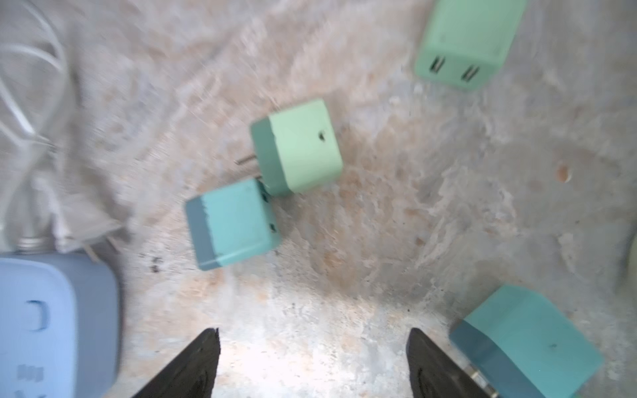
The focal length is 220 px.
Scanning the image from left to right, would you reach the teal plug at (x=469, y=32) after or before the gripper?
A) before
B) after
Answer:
B) after
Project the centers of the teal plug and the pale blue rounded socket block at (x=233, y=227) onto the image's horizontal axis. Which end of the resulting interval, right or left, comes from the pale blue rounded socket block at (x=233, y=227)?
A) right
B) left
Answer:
B) left
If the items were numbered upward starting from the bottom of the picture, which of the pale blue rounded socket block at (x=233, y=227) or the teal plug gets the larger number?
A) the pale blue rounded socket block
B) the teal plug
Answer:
B) the teal plug
